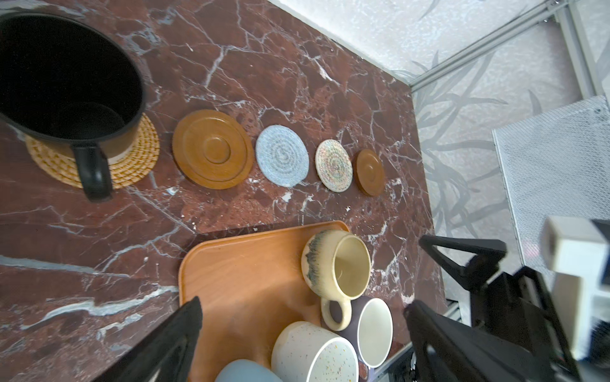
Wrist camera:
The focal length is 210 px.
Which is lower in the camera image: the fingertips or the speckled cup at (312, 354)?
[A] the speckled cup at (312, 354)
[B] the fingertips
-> [A]
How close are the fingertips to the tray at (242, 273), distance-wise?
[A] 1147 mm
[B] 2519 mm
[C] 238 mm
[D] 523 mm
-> [C]
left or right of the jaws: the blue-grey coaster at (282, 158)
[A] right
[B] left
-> [B]
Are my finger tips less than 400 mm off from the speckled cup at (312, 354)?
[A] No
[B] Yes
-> [B]
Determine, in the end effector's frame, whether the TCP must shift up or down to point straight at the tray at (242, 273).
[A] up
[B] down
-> [B]
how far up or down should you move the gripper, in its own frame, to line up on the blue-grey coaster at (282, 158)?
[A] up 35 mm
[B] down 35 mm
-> [B]
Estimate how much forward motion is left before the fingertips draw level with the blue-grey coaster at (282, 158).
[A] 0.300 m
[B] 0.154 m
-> [A]
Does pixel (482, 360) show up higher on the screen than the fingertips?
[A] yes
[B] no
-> [B]
